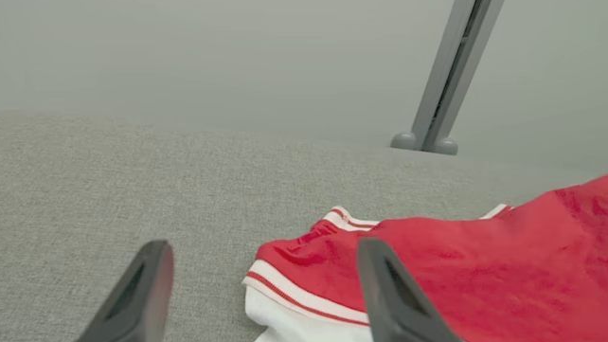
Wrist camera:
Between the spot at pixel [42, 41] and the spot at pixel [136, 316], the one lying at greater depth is the spot at pixel [42, 41].
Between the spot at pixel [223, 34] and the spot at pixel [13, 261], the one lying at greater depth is the spot at pixel [223, 34].
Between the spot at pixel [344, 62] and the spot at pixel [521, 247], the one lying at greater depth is the spot at pixel [344, 62].
